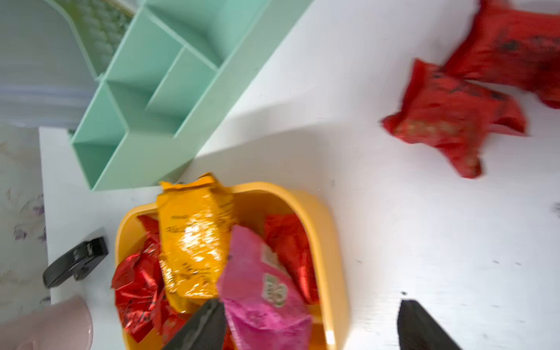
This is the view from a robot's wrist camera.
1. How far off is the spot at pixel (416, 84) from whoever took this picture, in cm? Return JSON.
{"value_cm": 16.8}
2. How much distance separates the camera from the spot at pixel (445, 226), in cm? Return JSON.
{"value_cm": 18.7}
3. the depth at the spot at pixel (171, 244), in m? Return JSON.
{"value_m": 0.207}
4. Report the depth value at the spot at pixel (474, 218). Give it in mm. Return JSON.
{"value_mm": 177}
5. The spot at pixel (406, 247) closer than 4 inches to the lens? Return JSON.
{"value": false}
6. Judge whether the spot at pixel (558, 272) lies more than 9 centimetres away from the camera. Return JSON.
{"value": true}
